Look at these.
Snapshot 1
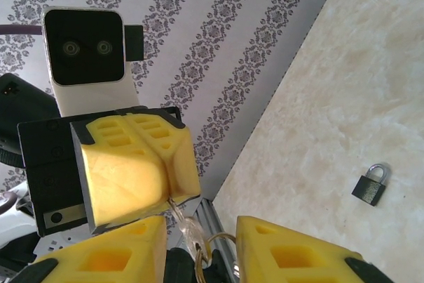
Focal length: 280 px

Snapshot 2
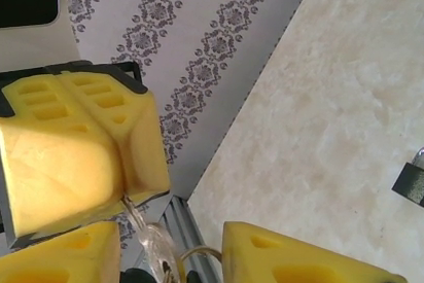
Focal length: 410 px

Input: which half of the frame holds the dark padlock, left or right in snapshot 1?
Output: Right
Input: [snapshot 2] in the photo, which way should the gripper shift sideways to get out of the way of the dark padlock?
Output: Left
